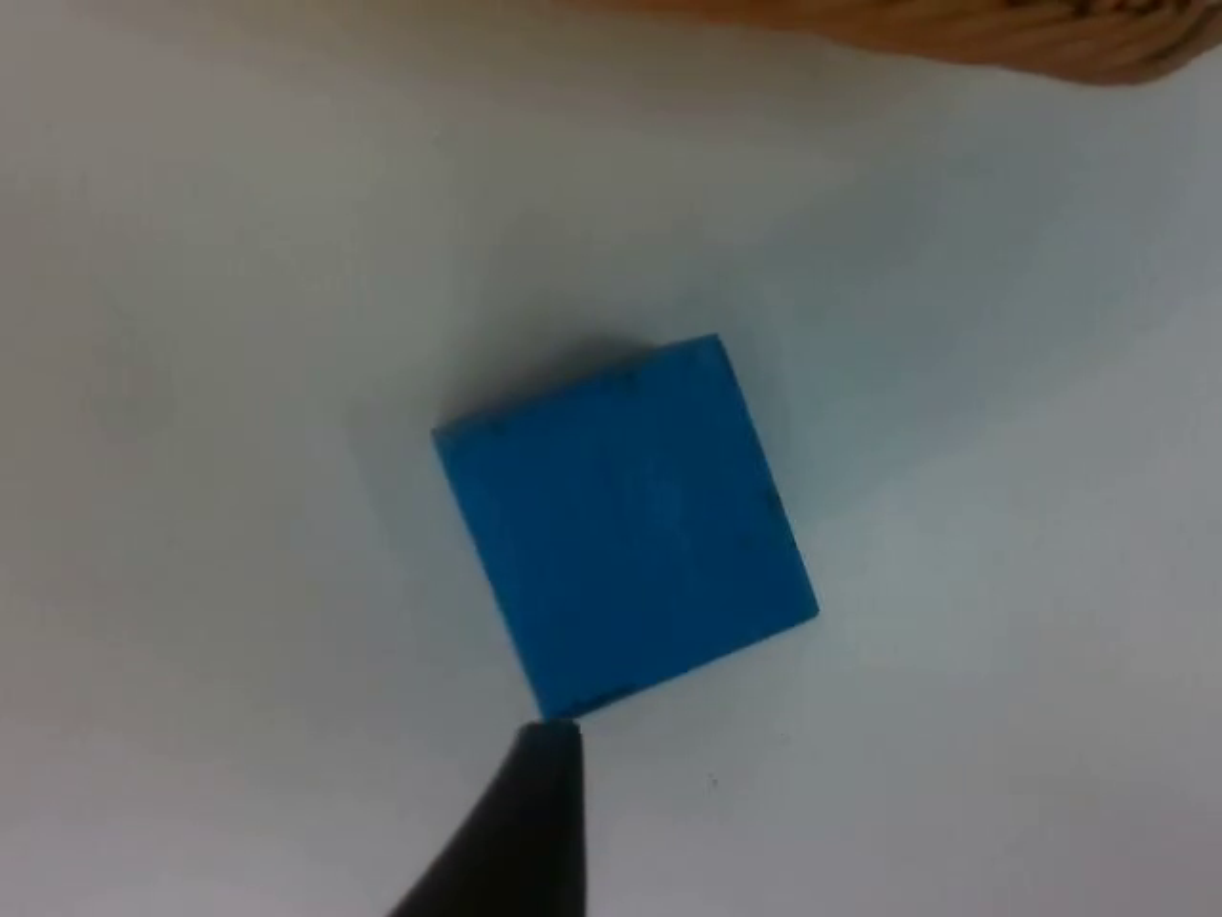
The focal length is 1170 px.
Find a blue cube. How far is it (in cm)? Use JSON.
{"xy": [621, 507], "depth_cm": 18.3}
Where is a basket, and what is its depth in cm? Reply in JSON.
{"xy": [1066, 39], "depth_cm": 17.3}
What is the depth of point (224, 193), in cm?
21.8
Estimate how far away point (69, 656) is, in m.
0.217
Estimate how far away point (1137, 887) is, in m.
0.256
